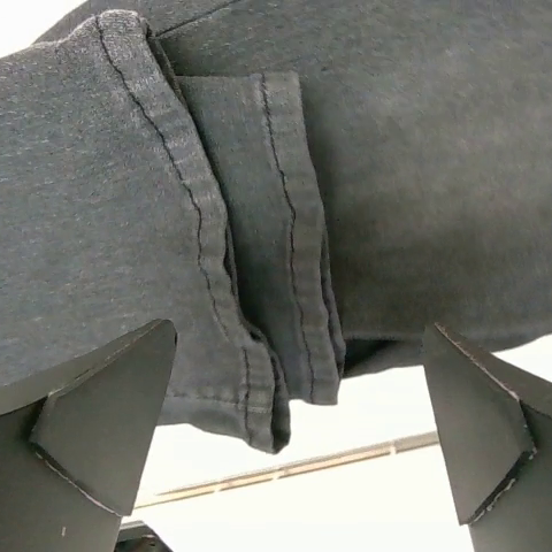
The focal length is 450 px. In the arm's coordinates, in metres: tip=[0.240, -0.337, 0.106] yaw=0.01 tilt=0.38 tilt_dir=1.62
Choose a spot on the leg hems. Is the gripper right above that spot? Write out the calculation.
Leg hems: at (258, 289)
Spot straight below the gripper: (302, 257)
Error right in the picture ≈ -0.021 m
Error up in the picture ≈ -0.019 m
Picture right, in the arm's axes = (cos(yaw), sin(yaw)) = (cos(0.01), sin(0.01)) = (1.000, 0.010)
Picture up, in the arm's axes = (-sin(yaw), cos(yaw)) = (-0.010, 1.000)
Move = error right × picture right + error up × picture up = -0.021 × (1.000, 0.010) + (-0.019) × (-0.010, 1.000) = (-0.021, -0.019) m
Goal = tip + move = (0.240, -0.337) + (-0.021, -0.019) = (0.219, -0.356) m
Distance to move = √((-0.021)² + (-0.019)²) = 0.028 m
Lined up (within 0.02 m)? 0.028 ≥ 0.02, so no
